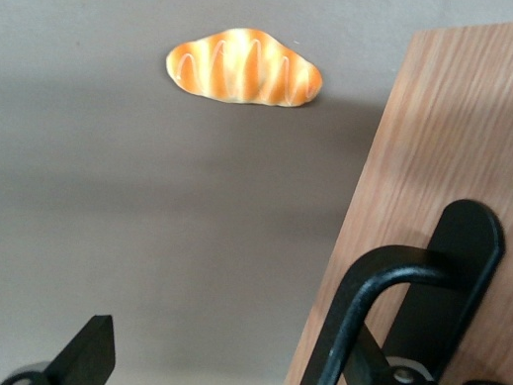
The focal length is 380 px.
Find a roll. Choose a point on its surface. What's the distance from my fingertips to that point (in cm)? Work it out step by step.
Where the fingertips would meet: at (223, 301), depth ~ 16.3 cm
Roll: at (244, 68), depth ~ 31.5 cm
Forward = object depth - fingertip depth = 31.5 - 16.3 = 15.2 cm
Right of the fingertips ~ 0.6 cm
Down from the fingertips ~ -14.3 cm
Straight-line distance = sqrt(forward**2 + right**2 + down**2) = sqrt(15.2**2 + 0.6**2 + (-14.3)**2) = 20.9 cm
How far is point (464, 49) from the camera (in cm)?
15.3
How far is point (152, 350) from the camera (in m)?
0.443
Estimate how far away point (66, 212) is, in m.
0.383
